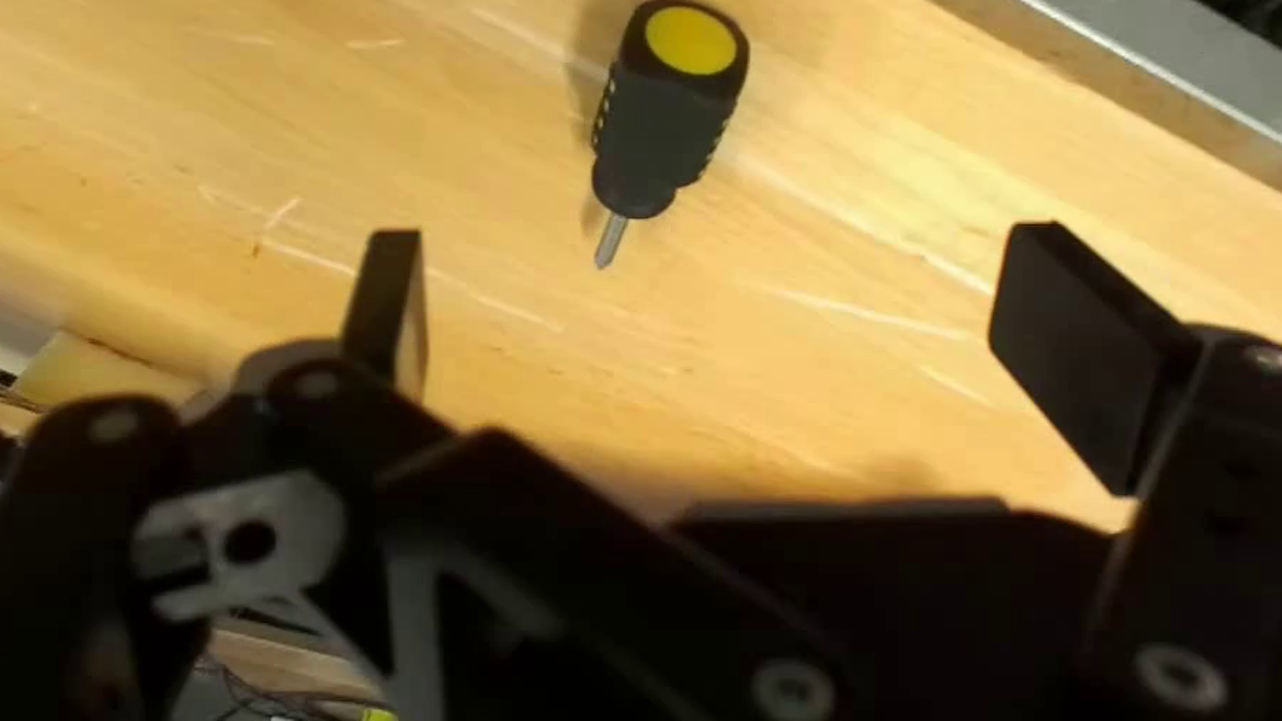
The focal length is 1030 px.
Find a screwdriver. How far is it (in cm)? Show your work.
Pixel: (662, 119)
Edge pixels: (595, 114), (711, 157)
Span in pixels = √((711 - 595)² + (157 - 114)²) = 124 px
Physical span ≈ 2.9 cm
Distance = focal length · physical span / span in pixels = 1030 · 2.9 / 124 = 24.1 cm
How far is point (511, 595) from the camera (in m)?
0.082
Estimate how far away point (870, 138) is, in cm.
27.0
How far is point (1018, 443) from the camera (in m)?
0.366
